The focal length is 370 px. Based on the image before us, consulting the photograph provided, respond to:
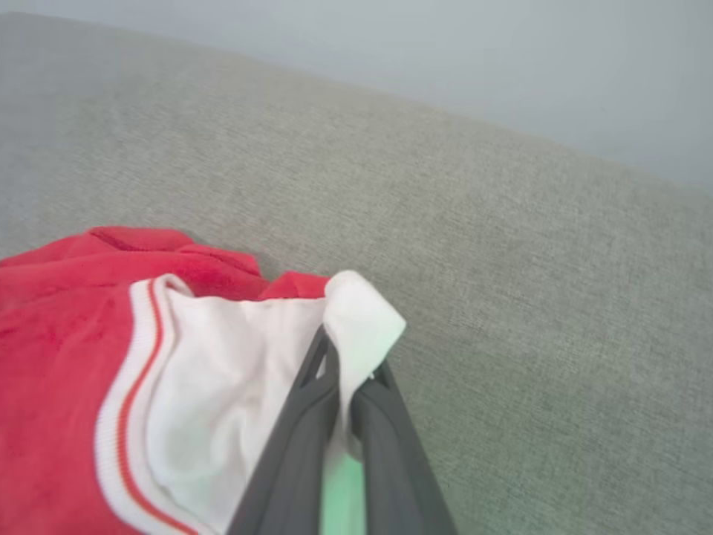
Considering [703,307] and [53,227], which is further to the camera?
[53,227]

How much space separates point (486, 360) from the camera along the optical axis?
0.529 ft

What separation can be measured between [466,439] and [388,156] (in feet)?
0.507

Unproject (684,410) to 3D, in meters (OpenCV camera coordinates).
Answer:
(0.132, 0.058, 0.150)

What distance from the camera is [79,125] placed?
0.817ft

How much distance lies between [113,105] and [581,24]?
0.350m

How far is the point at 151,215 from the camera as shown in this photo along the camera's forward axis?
20.6cm

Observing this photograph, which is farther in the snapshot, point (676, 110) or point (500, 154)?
point (676, 110)

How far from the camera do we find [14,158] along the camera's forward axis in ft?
0.789

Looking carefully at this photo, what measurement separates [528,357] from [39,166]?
31.4 cm

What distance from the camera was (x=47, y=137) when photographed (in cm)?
24.7

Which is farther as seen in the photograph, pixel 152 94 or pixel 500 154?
pixel 152 94

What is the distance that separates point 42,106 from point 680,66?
47.9 centimetres

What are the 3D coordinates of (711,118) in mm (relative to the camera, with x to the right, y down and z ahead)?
(279, -117, 289)

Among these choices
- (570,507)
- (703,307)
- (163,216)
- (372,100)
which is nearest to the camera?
(570,507)

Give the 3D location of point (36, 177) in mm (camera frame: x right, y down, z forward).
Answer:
(-211, -59, 229)

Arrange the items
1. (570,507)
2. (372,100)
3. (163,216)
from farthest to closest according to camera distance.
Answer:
1. (372,100)
2. (163,216)
3. (570,507)

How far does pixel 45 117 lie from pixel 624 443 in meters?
0.398

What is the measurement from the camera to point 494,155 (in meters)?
0.220

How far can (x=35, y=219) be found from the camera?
21.2 centimetres

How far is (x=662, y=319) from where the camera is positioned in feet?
0.549

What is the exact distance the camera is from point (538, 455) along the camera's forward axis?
0.145m

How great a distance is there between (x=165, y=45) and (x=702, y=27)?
0.394m
